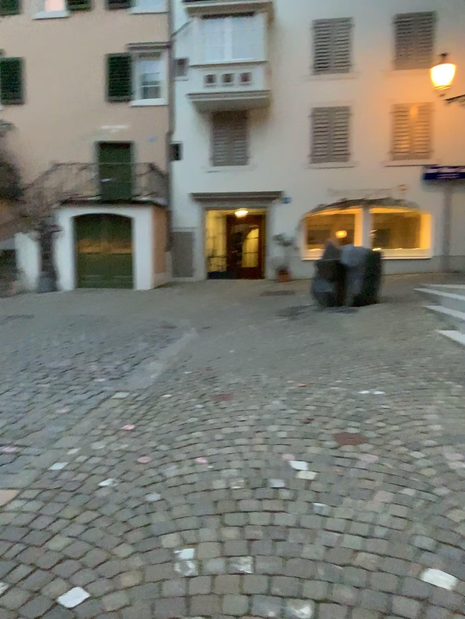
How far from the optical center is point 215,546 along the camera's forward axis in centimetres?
211

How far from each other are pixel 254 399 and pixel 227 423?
21.8 inches

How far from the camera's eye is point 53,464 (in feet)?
9.63

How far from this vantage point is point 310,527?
7.32ft

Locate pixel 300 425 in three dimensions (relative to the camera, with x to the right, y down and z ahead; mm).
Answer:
(458, 819, 3422)

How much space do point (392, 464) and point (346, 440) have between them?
39 cm

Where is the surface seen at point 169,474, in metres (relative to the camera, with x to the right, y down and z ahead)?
(-0.33, 0.92, 2.76)

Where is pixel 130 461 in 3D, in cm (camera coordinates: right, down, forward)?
(-57, 91, 293)

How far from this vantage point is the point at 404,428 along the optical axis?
3.30 meters

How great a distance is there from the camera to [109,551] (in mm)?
2102

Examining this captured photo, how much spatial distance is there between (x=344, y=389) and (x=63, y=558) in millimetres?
2660

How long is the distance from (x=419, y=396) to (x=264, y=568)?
2.33 meters

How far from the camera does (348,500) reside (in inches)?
96.1

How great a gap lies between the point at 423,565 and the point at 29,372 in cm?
400

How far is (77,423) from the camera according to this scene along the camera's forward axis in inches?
142

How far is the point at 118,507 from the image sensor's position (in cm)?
243

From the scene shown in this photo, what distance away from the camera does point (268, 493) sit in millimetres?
2527
